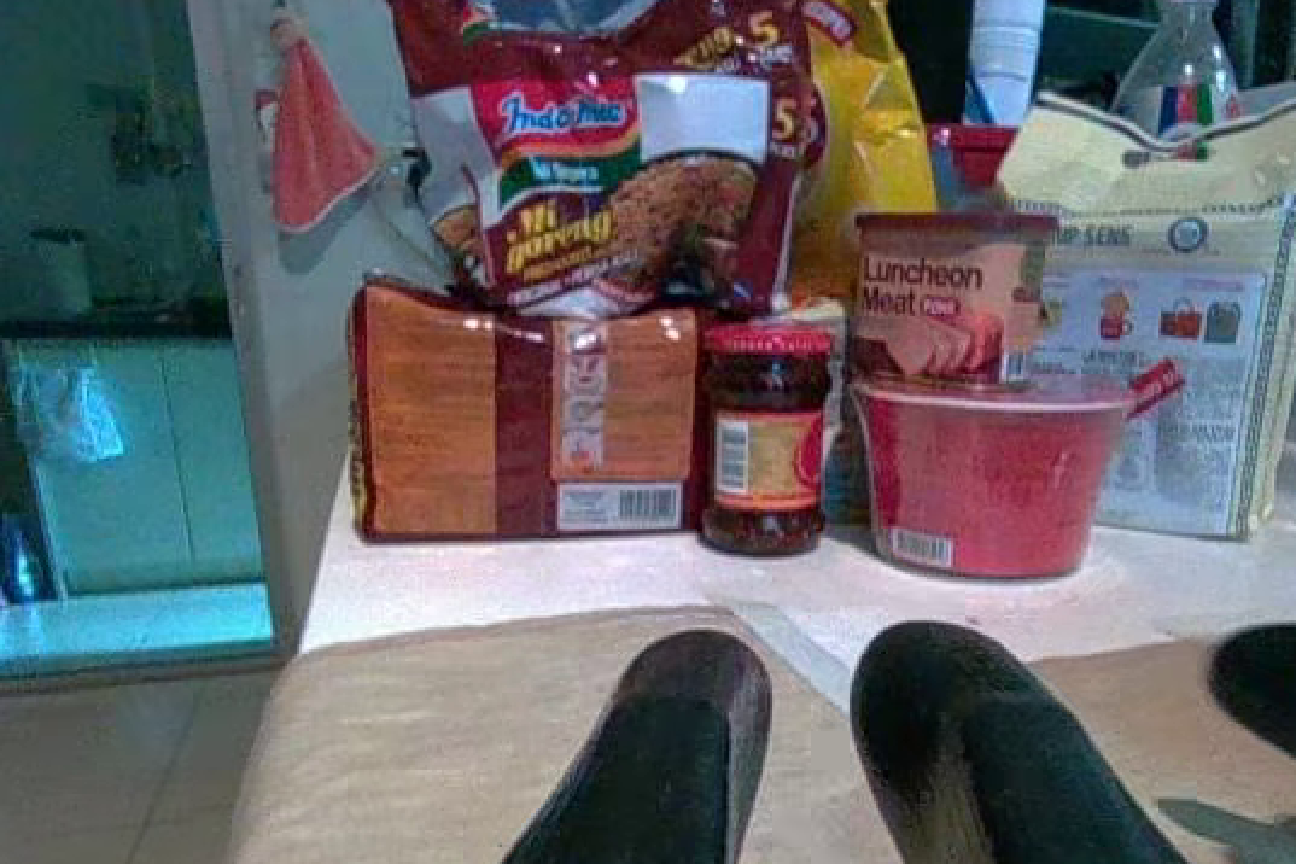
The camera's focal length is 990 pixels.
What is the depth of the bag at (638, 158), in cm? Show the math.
Actual size ≈ 16.6 cm
Edges: (430, 158), (800, 158)
Size in pixels = 800 - 430 = 370 px
Depth = focal length × actual size / size in pixels = 990 × 16.6 / 370 = 44.4 cm
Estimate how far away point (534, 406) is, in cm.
45.5
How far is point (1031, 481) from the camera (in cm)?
41.5
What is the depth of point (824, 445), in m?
0.484
